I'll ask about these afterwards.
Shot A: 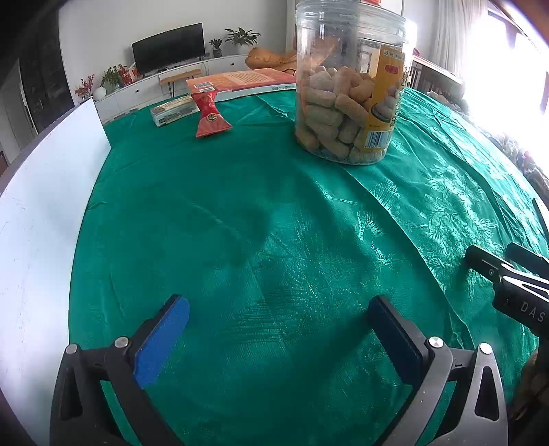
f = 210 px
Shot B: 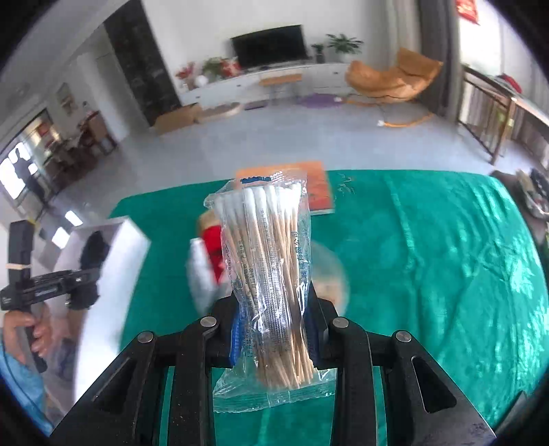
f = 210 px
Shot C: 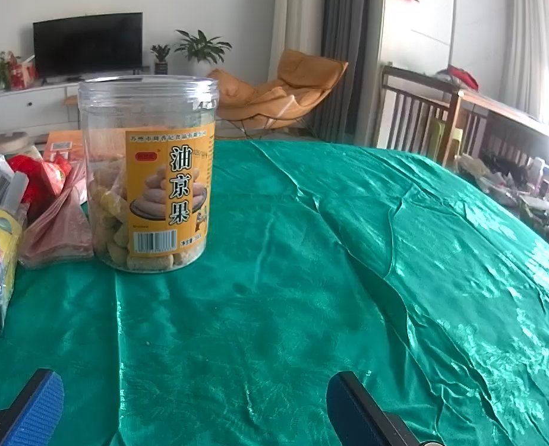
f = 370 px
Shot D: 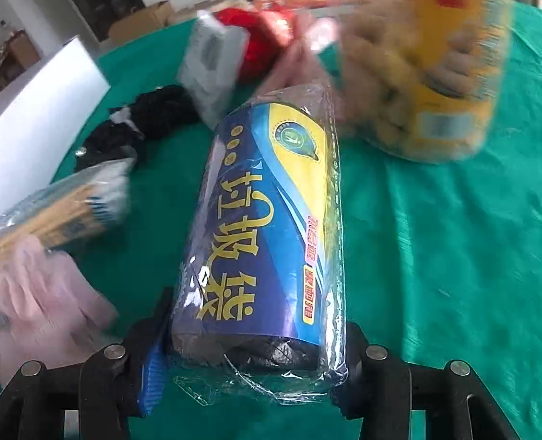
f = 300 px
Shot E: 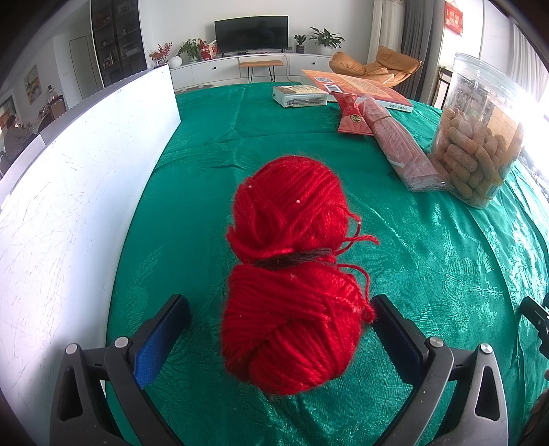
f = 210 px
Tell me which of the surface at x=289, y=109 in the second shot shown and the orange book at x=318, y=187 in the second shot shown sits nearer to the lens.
The orange book at x=318, y=187 in the second shot shown.
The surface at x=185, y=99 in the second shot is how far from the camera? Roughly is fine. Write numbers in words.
Ninety-five inches.
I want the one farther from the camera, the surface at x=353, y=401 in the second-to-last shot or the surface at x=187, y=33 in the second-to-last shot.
The surface at x=187, y=33 in the second-to-last shot.
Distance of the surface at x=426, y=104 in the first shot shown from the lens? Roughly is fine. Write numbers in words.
Sixteen inches.
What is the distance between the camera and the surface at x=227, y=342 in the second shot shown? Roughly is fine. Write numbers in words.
Three inches.
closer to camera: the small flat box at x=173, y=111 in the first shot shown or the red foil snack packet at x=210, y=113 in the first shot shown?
The red foil snack packet.
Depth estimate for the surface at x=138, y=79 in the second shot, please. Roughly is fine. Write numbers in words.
Eighty-six inches.
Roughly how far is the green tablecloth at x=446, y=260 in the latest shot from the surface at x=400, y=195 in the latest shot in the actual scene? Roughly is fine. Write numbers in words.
Three inches.
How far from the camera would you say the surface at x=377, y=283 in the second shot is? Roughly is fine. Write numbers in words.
Twelve inches.
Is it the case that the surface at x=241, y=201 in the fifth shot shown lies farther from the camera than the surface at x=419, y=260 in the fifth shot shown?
No.
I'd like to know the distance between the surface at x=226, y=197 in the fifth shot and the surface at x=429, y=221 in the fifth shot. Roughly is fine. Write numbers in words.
Seven inches.
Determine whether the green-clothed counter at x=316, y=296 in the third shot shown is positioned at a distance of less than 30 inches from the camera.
Yes.
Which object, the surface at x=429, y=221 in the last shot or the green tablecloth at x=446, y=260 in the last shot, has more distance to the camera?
The surface at x=429, y=221 in the last shot.
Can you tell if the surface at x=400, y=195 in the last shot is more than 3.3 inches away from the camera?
Yes.
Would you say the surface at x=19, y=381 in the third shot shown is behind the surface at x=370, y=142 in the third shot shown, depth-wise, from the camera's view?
No.
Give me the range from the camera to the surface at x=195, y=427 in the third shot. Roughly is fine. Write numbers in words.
Six inches.
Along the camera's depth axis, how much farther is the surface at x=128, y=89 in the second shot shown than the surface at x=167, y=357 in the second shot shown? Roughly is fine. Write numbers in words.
Eighty-eight inches.
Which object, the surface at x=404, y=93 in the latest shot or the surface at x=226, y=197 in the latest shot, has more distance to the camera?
The surface at x=404, y=93 in the latest shot.
